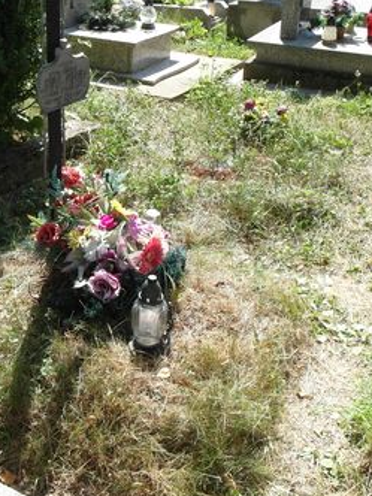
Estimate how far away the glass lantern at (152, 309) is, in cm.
221.7
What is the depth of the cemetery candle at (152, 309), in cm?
221.7
